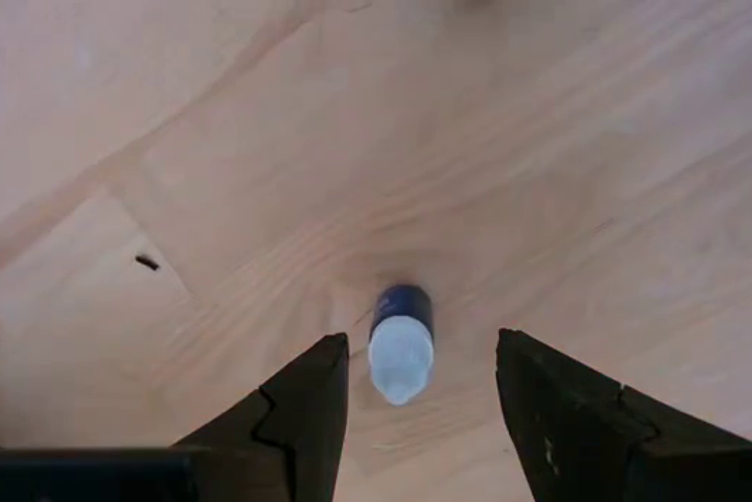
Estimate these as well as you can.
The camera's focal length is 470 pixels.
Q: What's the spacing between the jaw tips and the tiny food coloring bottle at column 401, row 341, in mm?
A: 16 mm away.
